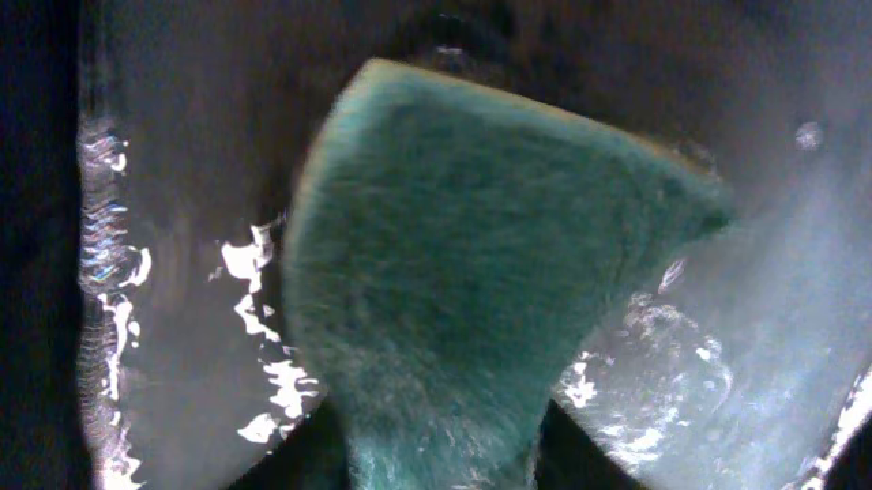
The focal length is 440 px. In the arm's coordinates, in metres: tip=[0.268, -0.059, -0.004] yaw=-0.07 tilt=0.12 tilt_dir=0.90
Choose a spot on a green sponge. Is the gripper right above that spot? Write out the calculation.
Green sponge: at (463, 245)
Spot straight below the gripper: (435, 401)
Offset right in the image ≈ 0.003 m
Offset up in the image ≈ 0.038 m
Image right, in the arm's axes = (cos(yaw), sin(yaw)) = (cos(-0.07), sin(-0.07)) = (0.998, -0.070)
Image up, in the arm's axes = (-sin(yaw), cos(yaw)) = (0.070, 0.998)
Move = offset right * image right + offset up * image up = 0.003 * (0.998, -0.070) + 0.038 * (0.070, 0.998) = (0.006, 0.038) m
New position = tip + move = (0.268, -0.059) + (0.006, 0.038) = (0.274, -0.021) m
Length of the move = sqrt(0.006^2 + 0.038^2) = 0.038 m
Lined up (within 0.02 m)? 0.038 >= 0.02, so no
